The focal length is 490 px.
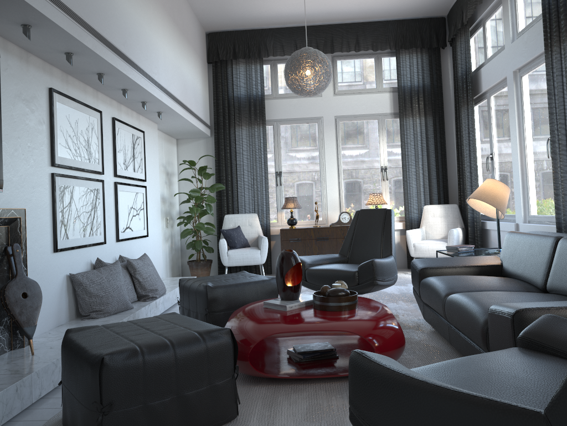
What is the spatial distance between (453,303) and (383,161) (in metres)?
4.18

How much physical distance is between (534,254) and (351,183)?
3.78 metres

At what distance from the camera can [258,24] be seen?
6471 mm

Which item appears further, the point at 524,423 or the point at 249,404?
the point at 249,404

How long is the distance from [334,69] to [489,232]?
290 centimetres

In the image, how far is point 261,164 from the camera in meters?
6.56

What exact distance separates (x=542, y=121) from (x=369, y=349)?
9.27ft

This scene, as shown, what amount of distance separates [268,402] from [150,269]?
7.65 feet

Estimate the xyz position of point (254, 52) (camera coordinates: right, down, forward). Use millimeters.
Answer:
(-387, -1867, 6540)

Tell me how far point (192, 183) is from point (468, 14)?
4008 mm

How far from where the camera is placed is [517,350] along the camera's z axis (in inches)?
61.3

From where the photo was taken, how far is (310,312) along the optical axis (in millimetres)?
2560

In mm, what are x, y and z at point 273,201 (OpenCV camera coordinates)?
(-140, 106, 6682)

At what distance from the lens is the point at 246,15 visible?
6179 mm

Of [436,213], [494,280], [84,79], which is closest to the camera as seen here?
[494,280]

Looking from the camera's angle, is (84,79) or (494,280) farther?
(84,79)

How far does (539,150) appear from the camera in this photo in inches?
175

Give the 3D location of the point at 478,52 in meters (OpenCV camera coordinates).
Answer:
(2.33, -1.68, 5.86)

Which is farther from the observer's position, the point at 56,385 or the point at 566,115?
the point at 566,115

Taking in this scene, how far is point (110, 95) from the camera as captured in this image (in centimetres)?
417

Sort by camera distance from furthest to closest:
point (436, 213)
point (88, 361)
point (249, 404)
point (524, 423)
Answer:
point (436, 213) → point (249, 404) → point (88, 361) → point (524, 423)

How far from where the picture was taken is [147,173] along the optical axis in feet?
17.0

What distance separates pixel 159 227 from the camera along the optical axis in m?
5.50
